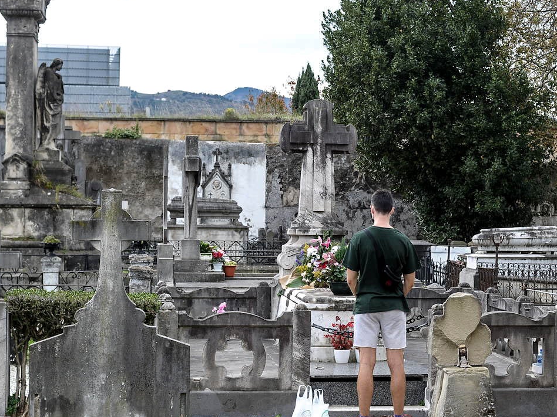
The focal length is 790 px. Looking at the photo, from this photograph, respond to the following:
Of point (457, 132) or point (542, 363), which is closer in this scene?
point (542, 363)

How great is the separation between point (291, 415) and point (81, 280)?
5.73 m

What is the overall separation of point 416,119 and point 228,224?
254 inches

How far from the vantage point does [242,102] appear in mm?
39669

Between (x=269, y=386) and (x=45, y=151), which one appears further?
(x=45, y=151)

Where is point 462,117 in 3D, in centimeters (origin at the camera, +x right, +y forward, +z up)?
(554, 2372, 274)

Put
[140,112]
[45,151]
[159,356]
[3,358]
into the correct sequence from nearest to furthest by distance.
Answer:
[159,356] → [3,358] → [45,151] → [140,112]

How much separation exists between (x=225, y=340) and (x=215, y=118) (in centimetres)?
2766

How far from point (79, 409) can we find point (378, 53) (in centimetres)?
2020

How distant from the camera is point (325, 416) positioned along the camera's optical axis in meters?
6.15

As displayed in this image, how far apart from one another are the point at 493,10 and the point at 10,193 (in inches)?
623

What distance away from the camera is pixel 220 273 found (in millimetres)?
17319

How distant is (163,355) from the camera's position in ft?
17.5

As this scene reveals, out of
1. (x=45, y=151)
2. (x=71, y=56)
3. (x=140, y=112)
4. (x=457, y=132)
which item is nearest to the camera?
(x=45, y=151)

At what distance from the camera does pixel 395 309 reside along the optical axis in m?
6.17

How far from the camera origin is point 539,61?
76.4ft

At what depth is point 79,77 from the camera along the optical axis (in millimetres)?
42929

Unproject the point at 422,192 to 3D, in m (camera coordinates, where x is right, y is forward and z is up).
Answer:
(4.68, 25.58, 0.51)

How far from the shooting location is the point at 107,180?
106ft

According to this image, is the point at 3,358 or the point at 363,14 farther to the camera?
the point at 363,14

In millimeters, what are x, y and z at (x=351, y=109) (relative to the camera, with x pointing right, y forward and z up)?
(2325, 25334, 3160)

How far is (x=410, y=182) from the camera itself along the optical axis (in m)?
25.9

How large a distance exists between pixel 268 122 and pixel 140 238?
26.6 meters
